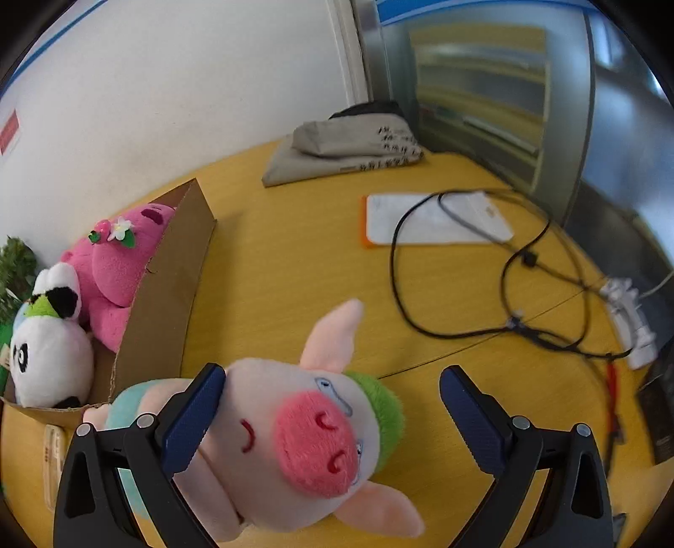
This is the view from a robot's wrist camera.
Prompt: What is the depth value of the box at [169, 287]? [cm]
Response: about 22.5 cm

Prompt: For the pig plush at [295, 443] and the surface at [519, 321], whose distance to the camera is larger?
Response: the surface at [519, 321]

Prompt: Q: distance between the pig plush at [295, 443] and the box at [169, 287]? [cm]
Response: about 21.8 cm

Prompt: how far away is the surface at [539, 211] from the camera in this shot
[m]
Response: about 0.278 m

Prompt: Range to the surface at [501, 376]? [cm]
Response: about 16.2 cm

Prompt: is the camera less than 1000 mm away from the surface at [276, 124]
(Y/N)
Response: Y

